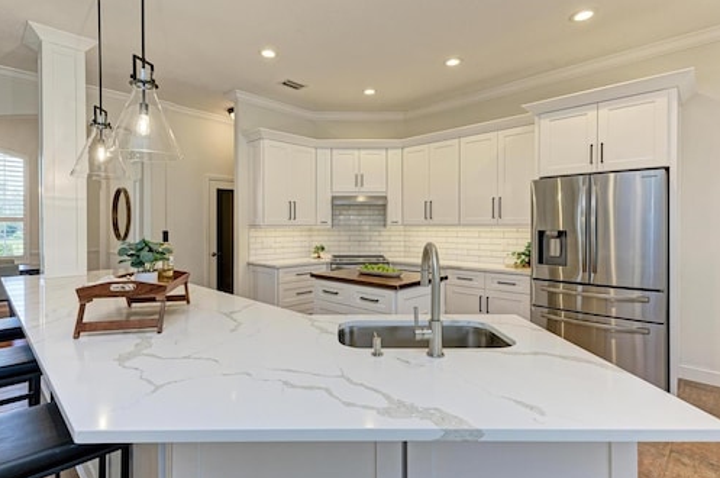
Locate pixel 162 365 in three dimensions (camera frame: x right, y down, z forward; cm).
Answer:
(-66, 42, 133)

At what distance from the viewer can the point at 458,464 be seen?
116 cm

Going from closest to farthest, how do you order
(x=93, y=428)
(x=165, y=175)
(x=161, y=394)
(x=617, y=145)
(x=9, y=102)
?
(x=93, y=428), (x=161, y=394), (x=617, y=145), (x=9, y=102), (x=165, y=175)

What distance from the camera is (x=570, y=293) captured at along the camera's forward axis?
3464 mm

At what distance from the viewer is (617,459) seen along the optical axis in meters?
1.17

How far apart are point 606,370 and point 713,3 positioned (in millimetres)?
3212

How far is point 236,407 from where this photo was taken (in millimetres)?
1038

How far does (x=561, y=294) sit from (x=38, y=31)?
479 cm

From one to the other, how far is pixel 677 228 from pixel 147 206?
5.38 m

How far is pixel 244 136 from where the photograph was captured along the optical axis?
16.0 feet

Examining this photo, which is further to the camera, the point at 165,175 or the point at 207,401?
the point at 165,175

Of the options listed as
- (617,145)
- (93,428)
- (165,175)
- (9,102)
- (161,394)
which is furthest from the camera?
(165,175)

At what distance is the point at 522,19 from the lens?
10.4ft

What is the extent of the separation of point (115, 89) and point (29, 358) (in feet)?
12.2

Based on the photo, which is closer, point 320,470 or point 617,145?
point 320,470

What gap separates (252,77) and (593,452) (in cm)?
428

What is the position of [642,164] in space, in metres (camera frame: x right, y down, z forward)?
(2.14, -0.57, 3.18)

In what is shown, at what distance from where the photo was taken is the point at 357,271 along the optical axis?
401cm

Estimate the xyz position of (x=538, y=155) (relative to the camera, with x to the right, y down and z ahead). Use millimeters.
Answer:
(1616, -767, 3764)

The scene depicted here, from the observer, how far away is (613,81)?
12.9 ft

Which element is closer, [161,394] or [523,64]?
[161,394]

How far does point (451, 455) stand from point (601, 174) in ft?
9.61

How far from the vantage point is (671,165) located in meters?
3.07
